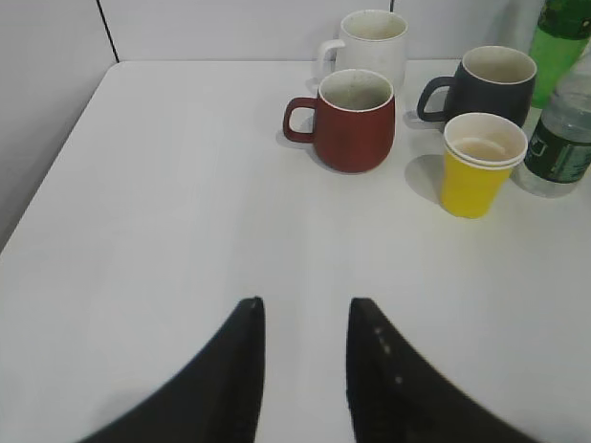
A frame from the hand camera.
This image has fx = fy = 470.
Q: Taking 90 centimeters as the threshold, is the point at (x=3, y=221) beyond it from the camera?
A: No.
Q: Say whether the point at (x=17, y=390) sits closer to the lens than the point at (x=262, y=185) does.
A: Yes.
Q: Distance of the point at (x=485, y=311) relative to the point at (x=569, y=137)?
A: 18.2 centimeters.
Q: For the point at (x=485, y=311) and the point at (x=198, y=415), which is farther from the camera?
A: The point at (x=485, y=311).
